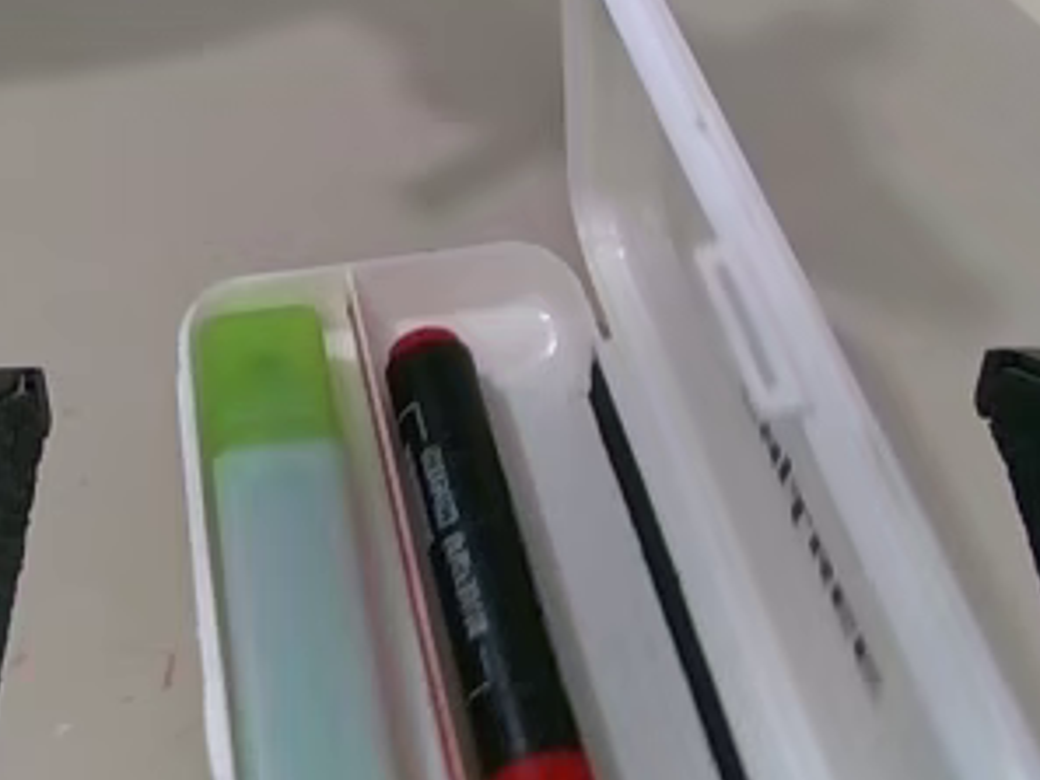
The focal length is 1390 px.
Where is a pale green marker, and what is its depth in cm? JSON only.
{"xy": [292, 578], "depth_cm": 25.2}
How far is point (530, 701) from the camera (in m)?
0.230
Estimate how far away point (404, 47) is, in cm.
35.0
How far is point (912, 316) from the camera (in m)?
0.296
